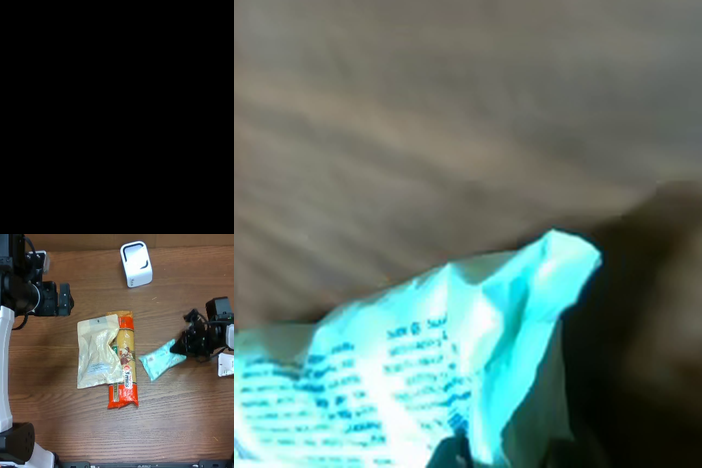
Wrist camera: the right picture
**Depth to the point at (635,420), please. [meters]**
Roughly 0.111 meters.

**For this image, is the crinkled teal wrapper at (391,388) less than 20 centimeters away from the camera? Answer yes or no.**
Yes.

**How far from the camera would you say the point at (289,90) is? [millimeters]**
Roughly 151 millimeters.

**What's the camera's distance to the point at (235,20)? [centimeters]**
Roughly 15.8 centimeters.

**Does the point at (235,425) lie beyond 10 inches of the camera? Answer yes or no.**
No.

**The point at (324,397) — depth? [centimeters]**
Roughly 11.8 centimeters.

